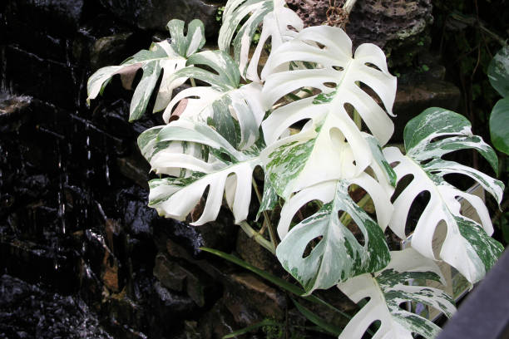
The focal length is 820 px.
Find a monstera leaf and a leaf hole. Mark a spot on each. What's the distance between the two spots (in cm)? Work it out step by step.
Monstera leaf: at (443, 194), depth ≈ 161.8 cm
Leaf hole: at (417, 210), depth ≈ 211.6 cm
Difference across the image ≈ 7.2 cm
Depth difference = 211.6 − 161.8 = 49.8 cm
Total distance = √(difference across the image² + depth difference²) = √(7.2² + 49.8²) = 50.3 cm
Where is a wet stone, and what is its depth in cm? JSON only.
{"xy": [254, 297], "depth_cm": 223.6}
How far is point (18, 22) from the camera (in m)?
2.802
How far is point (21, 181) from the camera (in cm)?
298.6
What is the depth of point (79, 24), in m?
2.624
